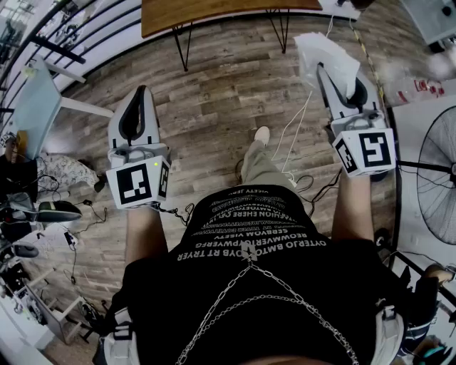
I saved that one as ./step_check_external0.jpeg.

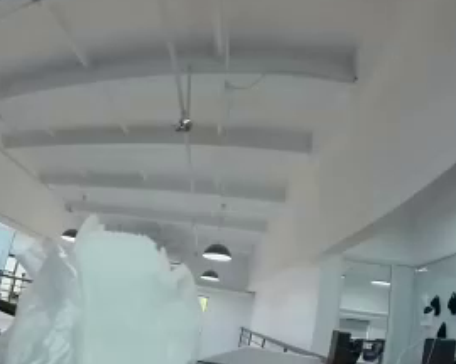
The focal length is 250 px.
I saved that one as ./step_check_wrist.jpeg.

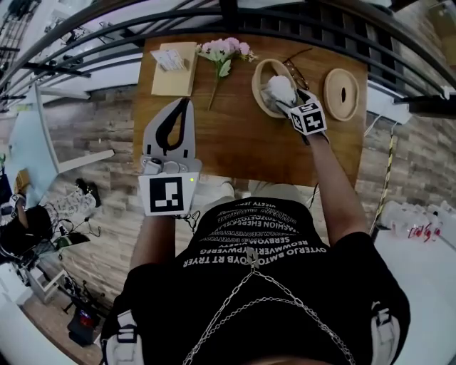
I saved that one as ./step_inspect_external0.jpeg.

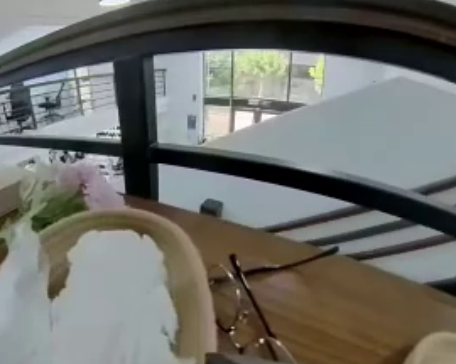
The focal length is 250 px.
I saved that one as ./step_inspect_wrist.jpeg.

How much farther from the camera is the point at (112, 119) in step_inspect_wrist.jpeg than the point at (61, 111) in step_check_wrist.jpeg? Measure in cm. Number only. 271
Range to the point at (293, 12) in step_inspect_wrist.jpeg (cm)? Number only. 30
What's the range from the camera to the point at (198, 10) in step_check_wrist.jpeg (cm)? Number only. 222
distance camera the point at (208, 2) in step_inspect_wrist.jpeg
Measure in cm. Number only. 32
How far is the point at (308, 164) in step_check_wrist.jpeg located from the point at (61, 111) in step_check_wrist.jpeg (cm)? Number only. 386
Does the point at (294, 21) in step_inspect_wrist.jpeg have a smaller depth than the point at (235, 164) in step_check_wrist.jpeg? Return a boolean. true
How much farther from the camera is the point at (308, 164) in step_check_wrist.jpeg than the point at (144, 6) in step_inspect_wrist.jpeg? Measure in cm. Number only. 397
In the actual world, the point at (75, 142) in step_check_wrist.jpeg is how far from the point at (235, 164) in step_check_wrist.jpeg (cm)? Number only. 277
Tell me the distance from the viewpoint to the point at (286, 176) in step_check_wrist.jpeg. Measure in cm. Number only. 493
